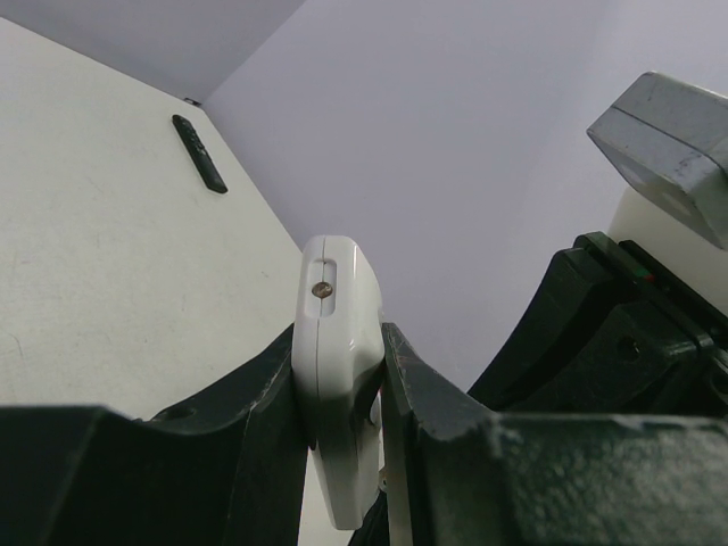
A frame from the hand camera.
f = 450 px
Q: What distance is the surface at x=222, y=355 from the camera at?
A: Approx. 466mm.
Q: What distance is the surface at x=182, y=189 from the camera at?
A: Approx. 615mm.
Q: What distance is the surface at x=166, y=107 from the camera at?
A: Approx. 737mm.
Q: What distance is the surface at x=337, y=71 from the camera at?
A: Approx. 828mm.
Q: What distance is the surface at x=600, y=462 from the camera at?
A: Approx. 31mm.
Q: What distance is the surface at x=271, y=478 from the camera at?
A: Approx. 82mm.
